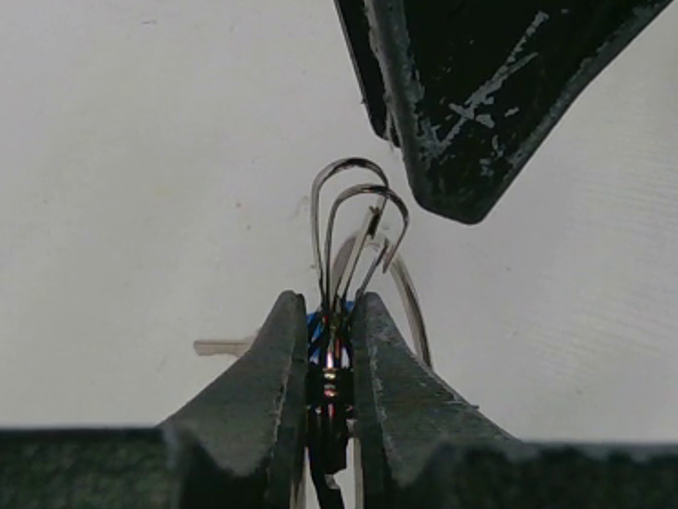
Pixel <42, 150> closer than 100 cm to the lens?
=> yes
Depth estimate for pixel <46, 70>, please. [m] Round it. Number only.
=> 0.51
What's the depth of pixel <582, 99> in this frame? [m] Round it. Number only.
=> 0.38
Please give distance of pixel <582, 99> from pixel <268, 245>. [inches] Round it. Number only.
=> 7
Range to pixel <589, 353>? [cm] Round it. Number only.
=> 32
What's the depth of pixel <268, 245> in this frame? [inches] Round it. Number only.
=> 15
